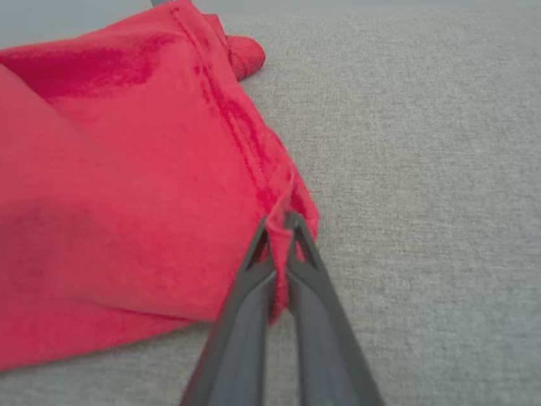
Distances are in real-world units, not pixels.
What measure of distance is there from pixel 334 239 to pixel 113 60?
15.9cm

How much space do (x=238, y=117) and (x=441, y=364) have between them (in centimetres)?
13.3

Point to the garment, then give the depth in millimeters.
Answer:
[52,210], 122 millimeters

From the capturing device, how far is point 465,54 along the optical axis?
8.32 inches

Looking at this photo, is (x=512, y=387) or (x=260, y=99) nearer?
(x=512, y=387)

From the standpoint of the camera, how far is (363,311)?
0.388 feet

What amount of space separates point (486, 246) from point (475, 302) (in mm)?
26

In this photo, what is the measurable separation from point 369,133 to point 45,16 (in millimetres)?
743

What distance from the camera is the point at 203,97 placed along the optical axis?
167 mm

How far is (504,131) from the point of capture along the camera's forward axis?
0.17m

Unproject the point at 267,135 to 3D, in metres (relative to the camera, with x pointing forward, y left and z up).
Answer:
(0.146, 0.001, 0.031)

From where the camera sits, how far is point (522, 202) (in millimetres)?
139

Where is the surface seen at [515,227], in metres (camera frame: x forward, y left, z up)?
(0.132, -0.104, -0.010)

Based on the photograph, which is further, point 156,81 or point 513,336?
point 156,81

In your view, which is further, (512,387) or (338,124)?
(338,124)

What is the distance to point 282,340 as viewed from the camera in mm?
111

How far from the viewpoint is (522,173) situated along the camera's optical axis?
149mm

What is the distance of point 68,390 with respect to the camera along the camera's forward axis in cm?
11.2
